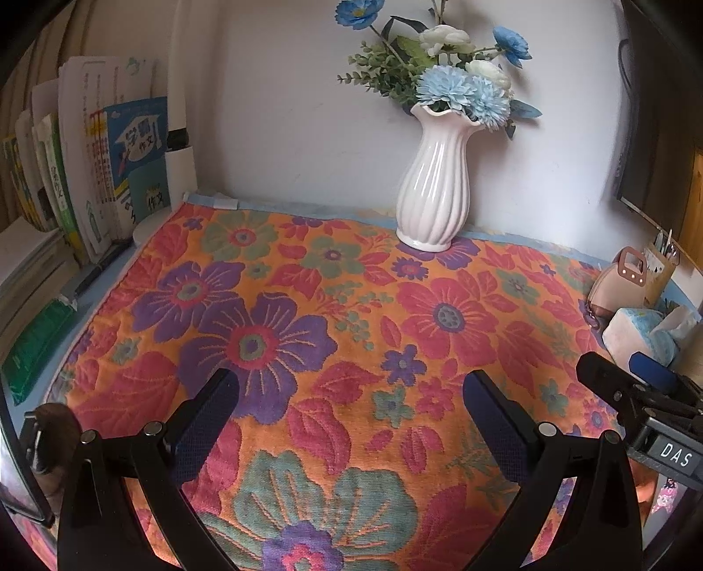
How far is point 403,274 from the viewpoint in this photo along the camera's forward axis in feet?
0.919

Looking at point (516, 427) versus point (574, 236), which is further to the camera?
point (574, 236)

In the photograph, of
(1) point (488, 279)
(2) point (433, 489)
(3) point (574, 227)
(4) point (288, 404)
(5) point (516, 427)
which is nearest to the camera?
(5) point (516, 427)

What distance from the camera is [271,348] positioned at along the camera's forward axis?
18.9 cm

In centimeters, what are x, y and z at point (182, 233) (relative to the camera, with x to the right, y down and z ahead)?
(-20.5, -7.4, 28.4)

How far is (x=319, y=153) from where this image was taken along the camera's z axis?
373 mm

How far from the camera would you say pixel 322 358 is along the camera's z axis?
0.187 metres

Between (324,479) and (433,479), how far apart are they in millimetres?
61

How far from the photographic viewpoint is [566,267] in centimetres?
34.2

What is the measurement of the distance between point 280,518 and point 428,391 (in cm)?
12.5

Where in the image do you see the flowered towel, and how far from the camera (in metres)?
(334,334), 0.206 metres

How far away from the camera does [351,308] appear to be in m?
0.230

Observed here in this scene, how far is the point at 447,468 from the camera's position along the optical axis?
0.420ft

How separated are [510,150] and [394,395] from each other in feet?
1.383

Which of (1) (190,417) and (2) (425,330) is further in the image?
(2) (425,330)

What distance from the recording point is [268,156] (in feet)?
1.235

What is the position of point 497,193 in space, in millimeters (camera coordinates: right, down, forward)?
(255, -172, 390)

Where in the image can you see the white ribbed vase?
[433, 185]

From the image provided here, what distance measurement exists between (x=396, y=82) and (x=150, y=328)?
1.202ft
